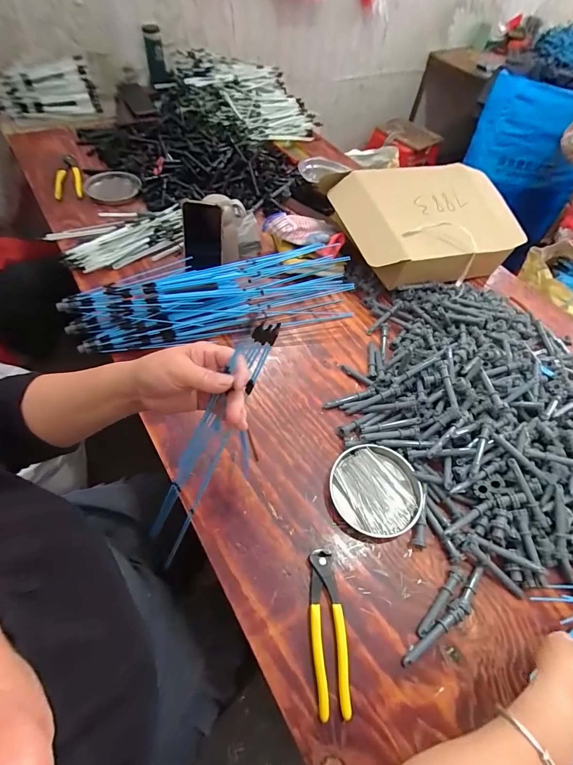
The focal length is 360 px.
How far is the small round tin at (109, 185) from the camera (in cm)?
91.4
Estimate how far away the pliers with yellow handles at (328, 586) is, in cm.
44.0
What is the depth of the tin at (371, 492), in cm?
53.5
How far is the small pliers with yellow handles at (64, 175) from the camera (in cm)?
91.3
